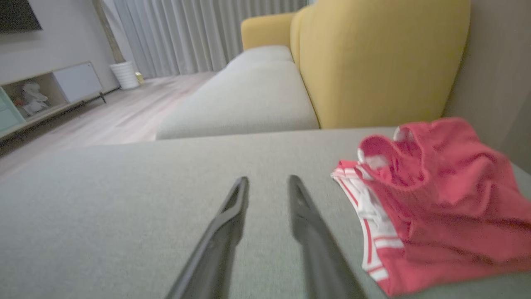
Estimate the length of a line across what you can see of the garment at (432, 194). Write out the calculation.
Actual size ≈ 16.3 cm
Edge pixels: (419, 122), (449, 282)
Apparent size = sqrt((449 - 419)^2 + (282 - 122)^2) = 163 px
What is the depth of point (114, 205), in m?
0.311
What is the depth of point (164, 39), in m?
3.379
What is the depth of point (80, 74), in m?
2.159
